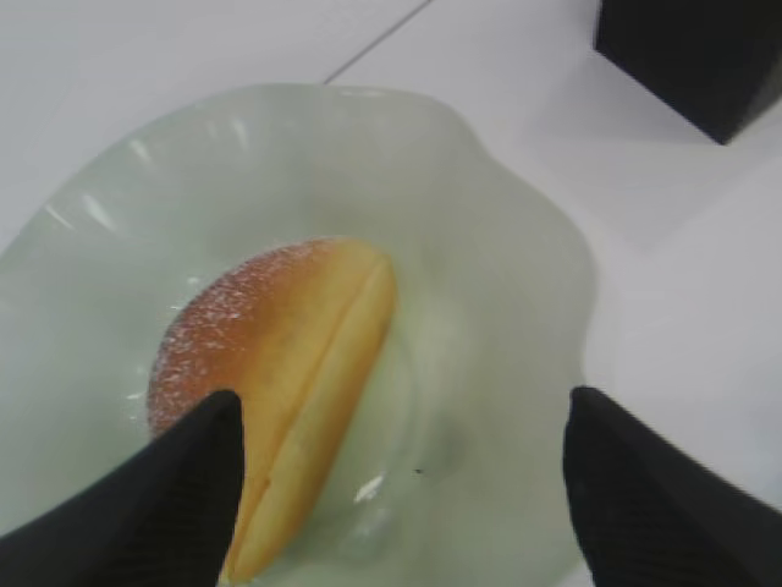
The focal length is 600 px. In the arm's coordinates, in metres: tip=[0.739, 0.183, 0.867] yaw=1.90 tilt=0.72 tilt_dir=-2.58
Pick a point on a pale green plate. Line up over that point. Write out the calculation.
Pale green plate: pixel (502, 221)
Going straight down, the gripper lands at: (454, 453)
Offset right in the image ≈ 0.022 m
Offset up in the image ≈ 0.083 m
Image right, in the arm's axes = (cos(yaw), sin(yaw)) = (cos(1.90), sin(1.90)) = (-0.323, 0.946)
Image up, in the arm's axes = (-sin(yaw), cos(yaw)) = (-0.946, -0.323)
Move = offset right · image right + offset up · image up = 0.022 · (-0.323, 0.946) + 0.083 · (-0.946, -0.323) = (-0.086, -0.006) m
Goal = tip + move = (0.739, 0.183) + (-0.086, -0.006) = (0.653, 0.177) m
Distance to move = √((-0.086)² + (-0.006)²) = 0.086 m
Lined up already (within 0.02 m)? 0.086 ≥ 0.02, so no
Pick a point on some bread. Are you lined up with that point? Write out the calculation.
Bread: pixel (287, 367)
Going straight down, the gripper lands at: (454, 453)
Offset right in the image ≈ -0.048 m
Offset up in the image ≈ 0.025 m
Image right, in the arm's axes = (cos(yaw), sin(yaw)) = (cos(1.90), sin(1.90)) = (-0.323, 0.946)
Image up, in the arm's axes = (-sin(yaw), cos(yaw)) = (-0.946, -0.323)
Move = offset right · image right + offset up · image up = -0.048 · (-0.323, 0.946) + 0.025 · (-0.946, -0.323) = (-0.008, -0.053) m
Goal = tip + move = (0.739, 0.183) + (-0.008, -0.053) = (0.731, 0.130) m
Distance to move = √((-0.008)² + (-0.053)²) = 0.054 m
Lined up (within 0.02 m)? 0.054 ≥ 0.02, so no
